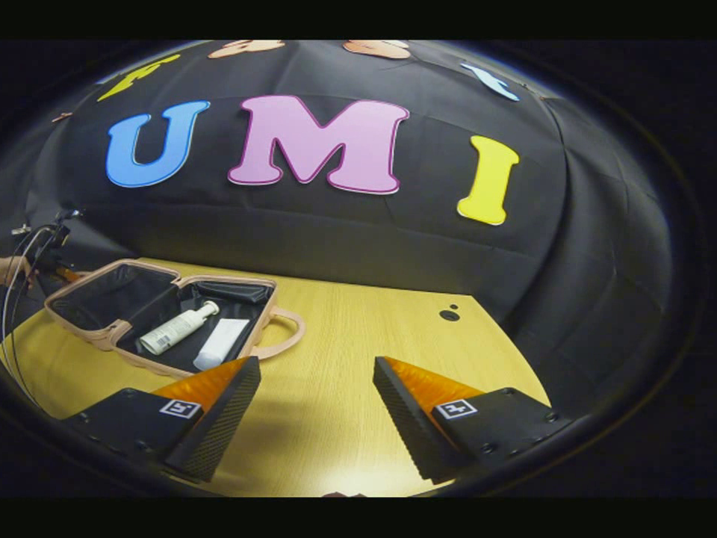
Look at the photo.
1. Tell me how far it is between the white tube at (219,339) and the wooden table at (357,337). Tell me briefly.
I get 25.3 cm.
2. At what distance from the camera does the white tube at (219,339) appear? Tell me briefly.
I'd say 30.1 cm.
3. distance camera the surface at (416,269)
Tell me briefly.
Its depth is about 60.8 cm.
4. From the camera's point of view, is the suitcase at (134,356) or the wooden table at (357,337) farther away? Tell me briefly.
My answer is the wooden table.
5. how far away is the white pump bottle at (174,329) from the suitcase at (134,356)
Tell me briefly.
Estimated: 9.9 cm.
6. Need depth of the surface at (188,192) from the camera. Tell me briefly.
Around 40.6 cm.
